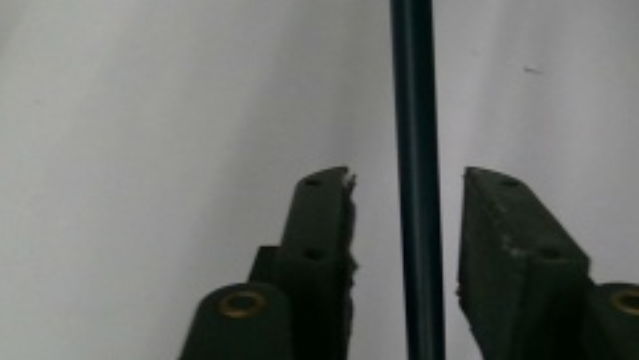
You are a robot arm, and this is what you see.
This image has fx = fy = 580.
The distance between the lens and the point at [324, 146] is 18.5 centimetres.
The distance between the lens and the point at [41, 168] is 19.6 centimetres.
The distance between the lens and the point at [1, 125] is 20.6 centimetres.
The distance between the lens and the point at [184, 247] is 17.7 centimetres.
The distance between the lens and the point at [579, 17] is 19.2 centimetres.
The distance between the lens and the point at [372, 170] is 17.9 centimetres.
